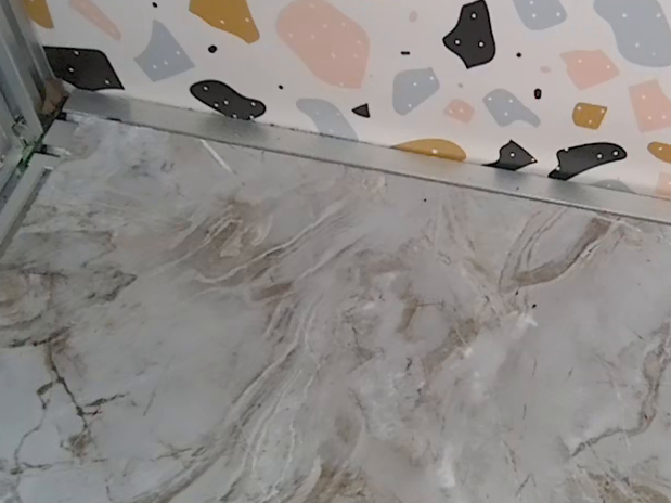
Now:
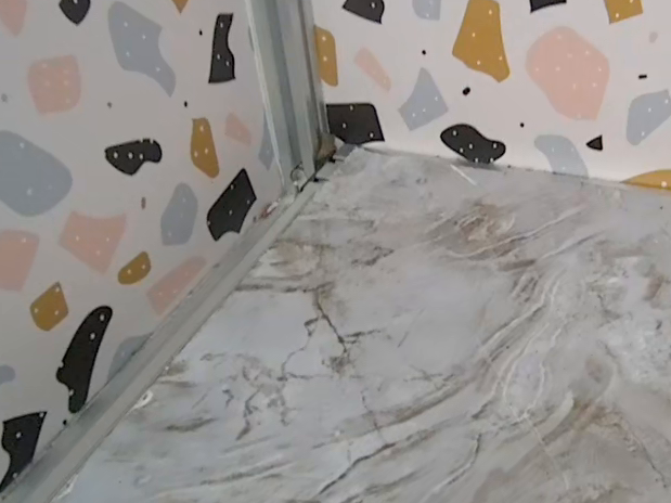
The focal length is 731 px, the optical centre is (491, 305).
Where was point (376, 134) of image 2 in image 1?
[113, 82]
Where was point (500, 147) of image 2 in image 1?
[259, 106]
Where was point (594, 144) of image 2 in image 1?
[360, 111]
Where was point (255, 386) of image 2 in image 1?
out of view
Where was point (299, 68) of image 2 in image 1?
out of view
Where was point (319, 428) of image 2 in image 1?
out of view
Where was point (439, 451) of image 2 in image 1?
out of view
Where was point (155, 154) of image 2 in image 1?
out of view
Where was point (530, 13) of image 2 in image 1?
out of view
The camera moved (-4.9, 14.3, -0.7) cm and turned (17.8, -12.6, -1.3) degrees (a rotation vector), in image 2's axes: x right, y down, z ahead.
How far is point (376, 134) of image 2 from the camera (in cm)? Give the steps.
Same point in image 1: (113, 82)
Lens distortion: small, but non-square pixels can throw off triangulation
Estimated depth ≈ 56.5 cm
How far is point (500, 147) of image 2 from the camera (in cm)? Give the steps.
Same point in image 1: (259, 106)
Lens distortion: small, but non-square pixels can throw off triangulation
Estimated depth ≈ 54.4 cm
